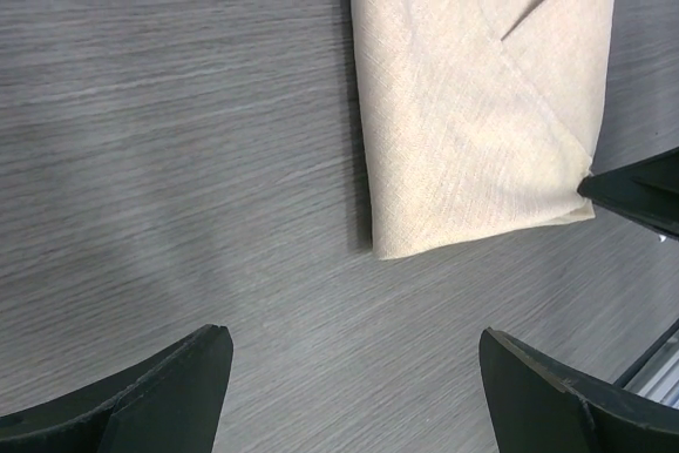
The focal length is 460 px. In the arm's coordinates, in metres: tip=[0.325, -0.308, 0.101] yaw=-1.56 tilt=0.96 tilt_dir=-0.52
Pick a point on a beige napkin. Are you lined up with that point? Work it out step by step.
Beige napkin: pixel (482, 93)
Going straight down, the gripper lands at: (247, 308)
Gap right in the picture ≈ 0.151 m
Gap up in the picture ≈ 0.125 m
Picture right, in the arm's axes = (cos(yaw), sin(yaw)) = (cos(-1.56), sin(-1.56)) = (0.011, -1.000)
Picture up, in the arm's axes = (-sin(yaw), cos(yaw)) = (1.000, 0.011)
Move = gap right × picture right + gap up × picture up = 0.151 × (0.011, -1.000) + 0.125 × (1.000, 0.011) = (0.127, -0.150) m
New position = tip + move = (0.325, -0.308) + (0.127, -0.150) = (0.452, -0.458) m
Distance to move = √(0.127² + (-0.150)²) = 0.197 m
Lined up (within 0.02 m)? 0.197 ≥ 0.02, so no
